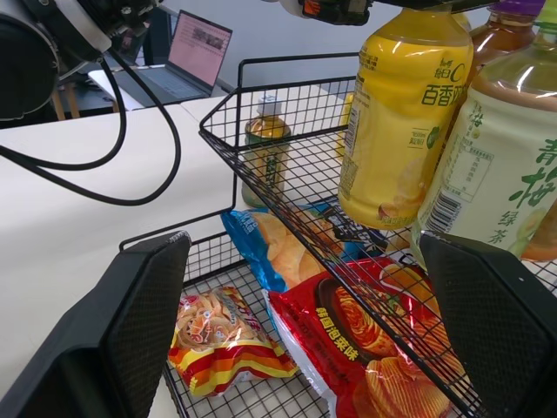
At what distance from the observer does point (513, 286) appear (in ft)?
0.21

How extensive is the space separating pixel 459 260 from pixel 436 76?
12.3cm

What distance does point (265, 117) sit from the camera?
41.5cm

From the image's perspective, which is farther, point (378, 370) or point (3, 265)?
point (3, 265)

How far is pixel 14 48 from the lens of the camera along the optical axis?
21.2 centimetres

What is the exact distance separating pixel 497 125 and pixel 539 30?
0.162 ft

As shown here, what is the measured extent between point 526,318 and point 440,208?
137 millimetres

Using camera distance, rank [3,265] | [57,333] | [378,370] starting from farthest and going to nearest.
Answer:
[3,265] → [378,370] → [57,333]

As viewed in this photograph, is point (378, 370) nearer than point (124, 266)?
No

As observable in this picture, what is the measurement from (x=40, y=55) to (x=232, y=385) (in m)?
0.28

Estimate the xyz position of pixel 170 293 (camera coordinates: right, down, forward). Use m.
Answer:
(-0.027, 0.021, 0.084)

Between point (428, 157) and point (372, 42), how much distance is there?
7.1cm

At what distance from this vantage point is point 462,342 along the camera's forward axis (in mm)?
80

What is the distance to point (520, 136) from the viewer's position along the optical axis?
0.15 metres

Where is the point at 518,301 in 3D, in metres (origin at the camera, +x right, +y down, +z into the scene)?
(0.044, 0.017, 0.063)

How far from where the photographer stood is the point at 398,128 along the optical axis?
18.9cm

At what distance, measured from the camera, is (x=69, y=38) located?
23.9cm

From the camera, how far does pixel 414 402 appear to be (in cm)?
22.6

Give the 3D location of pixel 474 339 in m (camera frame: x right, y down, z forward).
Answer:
(0.043, 0.029, 0.075)

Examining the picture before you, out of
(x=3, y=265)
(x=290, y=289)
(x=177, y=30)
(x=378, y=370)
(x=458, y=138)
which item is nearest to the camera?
(x=458, y=138)

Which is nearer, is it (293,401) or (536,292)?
(536,292)

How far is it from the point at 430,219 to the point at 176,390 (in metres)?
0.24

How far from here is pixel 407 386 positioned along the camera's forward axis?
228 millimetres
